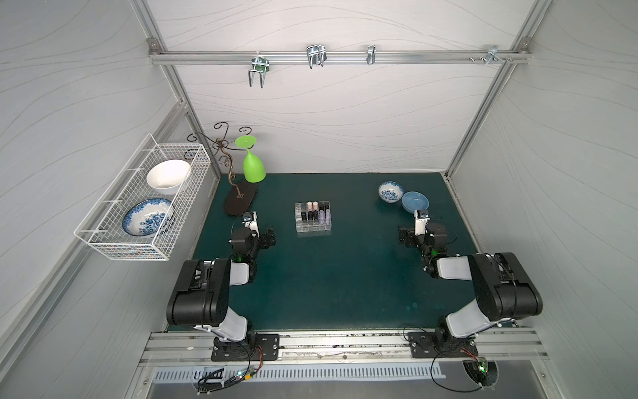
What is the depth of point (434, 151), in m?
1.187
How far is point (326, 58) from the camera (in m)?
0.802
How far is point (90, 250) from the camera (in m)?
0.549
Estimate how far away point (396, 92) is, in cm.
95.5
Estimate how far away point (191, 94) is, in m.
0.939
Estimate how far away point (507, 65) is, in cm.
85.9
